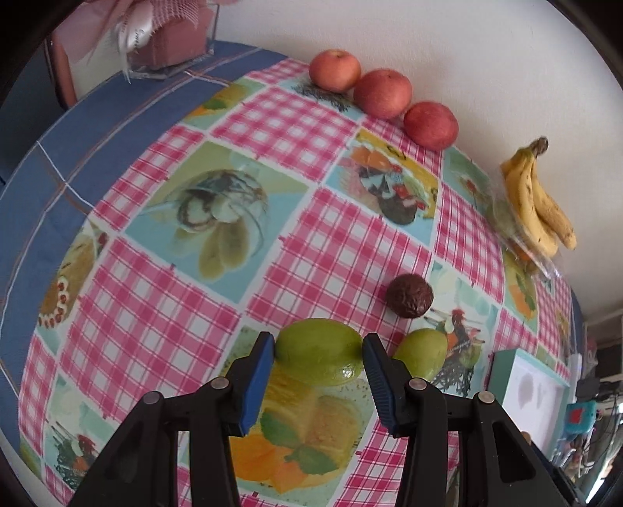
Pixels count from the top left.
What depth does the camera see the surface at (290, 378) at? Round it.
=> about 6 in
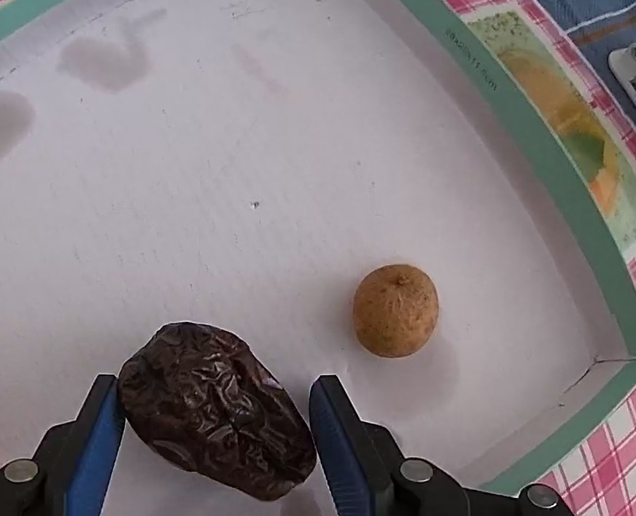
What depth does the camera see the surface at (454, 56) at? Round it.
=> about 6 in
